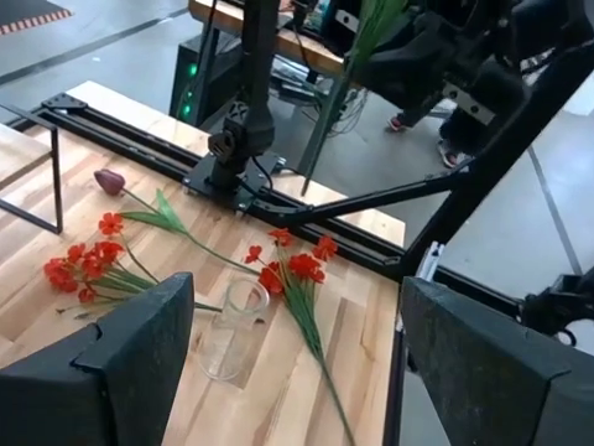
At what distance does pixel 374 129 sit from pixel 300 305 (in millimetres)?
2708

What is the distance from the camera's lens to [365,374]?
0.565m

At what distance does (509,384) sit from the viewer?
0.073m

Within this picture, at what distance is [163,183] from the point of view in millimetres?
708

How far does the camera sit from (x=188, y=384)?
0.468m

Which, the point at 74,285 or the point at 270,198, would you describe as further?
the point at 270,198

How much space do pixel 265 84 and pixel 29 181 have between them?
40.5 cm

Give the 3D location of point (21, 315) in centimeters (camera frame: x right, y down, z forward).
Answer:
(-33.2, 11.1, 45.5)

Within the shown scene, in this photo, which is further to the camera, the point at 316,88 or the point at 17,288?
the point at 316,88

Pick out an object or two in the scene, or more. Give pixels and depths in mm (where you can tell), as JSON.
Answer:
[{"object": "dark red tulip", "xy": [109, 182], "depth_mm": 633}, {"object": "clear glass vase", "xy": [230, 328]}]

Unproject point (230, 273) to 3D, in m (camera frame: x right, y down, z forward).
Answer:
(-0.103, 0.077, 0.612)

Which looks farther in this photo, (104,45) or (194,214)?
(104,45)

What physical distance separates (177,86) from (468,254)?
6.261 feet

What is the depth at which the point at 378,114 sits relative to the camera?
3320mm

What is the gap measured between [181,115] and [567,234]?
278.1 cm

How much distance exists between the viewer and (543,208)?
318.5cm

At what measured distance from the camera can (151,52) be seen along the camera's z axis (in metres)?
2.941

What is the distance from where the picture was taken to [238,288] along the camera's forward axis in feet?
1.935
